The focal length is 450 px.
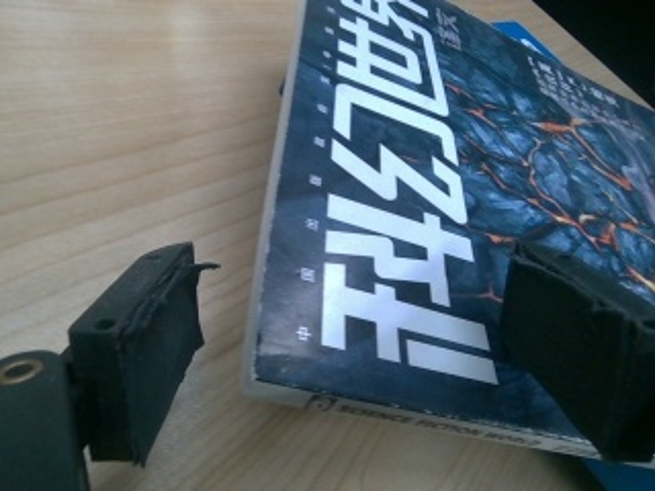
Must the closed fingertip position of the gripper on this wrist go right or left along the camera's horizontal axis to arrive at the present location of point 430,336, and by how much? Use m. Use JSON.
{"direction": "right", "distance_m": 0.019}

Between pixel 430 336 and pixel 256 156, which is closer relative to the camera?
pixel 430 336

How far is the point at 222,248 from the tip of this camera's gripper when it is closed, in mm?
52

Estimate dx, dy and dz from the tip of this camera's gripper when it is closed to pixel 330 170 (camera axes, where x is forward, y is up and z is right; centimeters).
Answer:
(-1.6, 2.4, -0.3)

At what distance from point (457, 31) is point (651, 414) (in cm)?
17.1

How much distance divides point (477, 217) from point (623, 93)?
1.437 feet

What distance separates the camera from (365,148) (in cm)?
10.8

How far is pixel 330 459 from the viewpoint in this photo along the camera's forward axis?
12.7 cm

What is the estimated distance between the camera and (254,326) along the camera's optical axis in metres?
0.077

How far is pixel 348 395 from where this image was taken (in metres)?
0.081

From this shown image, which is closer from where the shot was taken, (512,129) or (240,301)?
(240,301)

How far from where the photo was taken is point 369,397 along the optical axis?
0.271 ft

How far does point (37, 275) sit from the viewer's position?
0.117 m

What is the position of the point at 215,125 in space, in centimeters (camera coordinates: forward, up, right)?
(17.7, 4.8, -4.5)

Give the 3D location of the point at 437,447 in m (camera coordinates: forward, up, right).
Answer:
(0.143, -0.064, 0.035)

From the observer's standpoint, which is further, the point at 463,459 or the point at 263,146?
the point at 263,146

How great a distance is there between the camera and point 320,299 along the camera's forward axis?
8.7 cm

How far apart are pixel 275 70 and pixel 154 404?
7.05 inches

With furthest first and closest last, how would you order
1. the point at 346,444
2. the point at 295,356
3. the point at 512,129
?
the point at 512,129
the point at 346,444
the point at 295,356

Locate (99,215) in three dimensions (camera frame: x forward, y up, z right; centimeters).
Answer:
(13.4, 0.9, -7.1)

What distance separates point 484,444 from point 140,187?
14.5 centimetres

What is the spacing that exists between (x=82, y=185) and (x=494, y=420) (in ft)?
0.434

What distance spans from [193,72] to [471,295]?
0.153 metres

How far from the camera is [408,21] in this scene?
0.177 meters

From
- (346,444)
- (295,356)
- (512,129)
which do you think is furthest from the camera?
(512,129)

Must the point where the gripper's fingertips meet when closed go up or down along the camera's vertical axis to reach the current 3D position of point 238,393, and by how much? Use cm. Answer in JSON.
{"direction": "down", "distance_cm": 3.5}

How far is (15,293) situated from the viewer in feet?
0.368
